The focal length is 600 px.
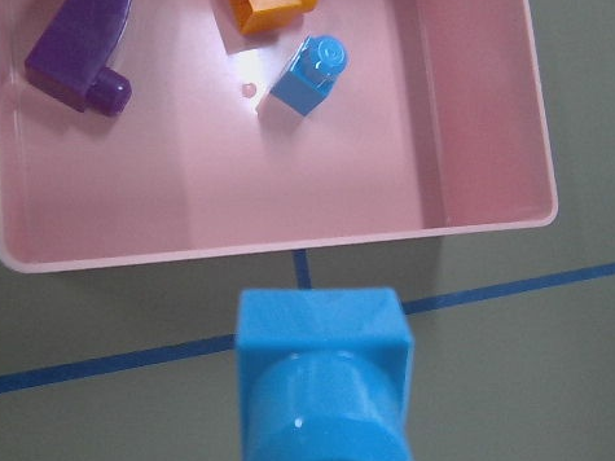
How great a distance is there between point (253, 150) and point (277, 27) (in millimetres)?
93

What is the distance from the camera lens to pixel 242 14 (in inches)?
16.47

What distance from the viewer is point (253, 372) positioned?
0.125m

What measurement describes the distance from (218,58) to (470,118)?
186 mm

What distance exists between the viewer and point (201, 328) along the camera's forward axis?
1.281 feet

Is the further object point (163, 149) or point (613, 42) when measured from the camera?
point (613, 42)

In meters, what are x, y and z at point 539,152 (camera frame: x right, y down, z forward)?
(0.147, -0.049, 0.395)

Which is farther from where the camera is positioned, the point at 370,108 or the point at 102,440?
the point at 370,108

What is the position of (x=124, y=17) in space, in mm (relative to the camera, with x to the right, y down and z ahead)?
(-112, -130, 370)

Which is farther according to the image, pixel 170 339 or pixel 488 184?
pixel 488 184

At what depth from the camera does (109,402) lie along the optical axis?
36.2 centimetres

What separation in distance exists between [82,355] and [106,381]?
0.022m

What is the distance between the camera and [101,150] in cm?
38.1

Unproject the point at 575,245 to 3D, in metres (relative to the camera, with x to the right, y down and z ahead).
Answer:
(0.227, 0.013, 0.525)

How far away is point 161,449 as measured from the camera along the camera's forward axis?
14.52 inches

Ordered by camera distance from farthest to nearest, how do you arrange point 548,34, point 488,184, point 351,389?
1. point 548,34
2. point 488,184
3. point 351,389

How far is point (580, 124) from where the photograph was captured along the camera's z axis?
54.7 cm

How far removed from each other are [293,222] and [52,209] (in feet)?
0.523

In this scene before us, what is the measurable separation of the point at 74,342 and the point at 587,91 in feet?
1.564

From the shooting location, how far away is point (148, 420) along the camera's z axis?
36.9 centimetres

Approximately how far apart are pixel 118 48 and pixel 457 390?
34.5cm

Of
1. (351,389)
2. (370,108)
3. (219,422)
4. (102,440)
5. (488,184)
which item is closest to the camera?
(351,389)

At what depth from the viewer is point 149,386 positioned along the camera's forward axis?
14.66 inches
